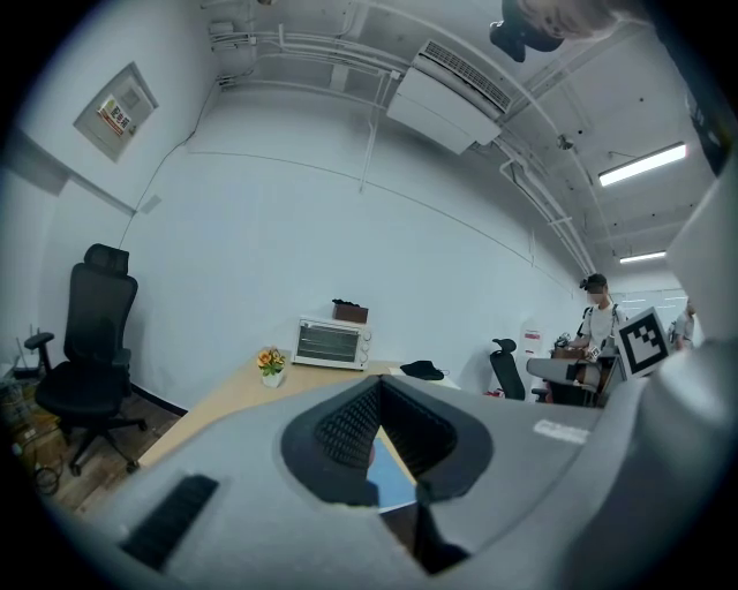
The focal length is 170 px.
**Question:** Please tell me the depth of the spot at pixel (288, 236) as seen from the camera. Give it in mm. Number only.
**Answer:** 1091

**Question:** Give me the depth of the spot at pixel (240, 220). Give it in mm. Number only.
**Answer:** 989

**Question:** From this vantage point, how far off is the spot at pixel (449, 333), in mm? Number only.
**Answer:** 1437

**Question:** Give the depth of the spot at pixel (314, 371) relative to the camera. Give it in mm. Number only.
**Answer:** 815

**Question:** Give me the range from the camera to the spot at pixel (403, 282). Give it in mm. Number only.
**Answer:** 1322

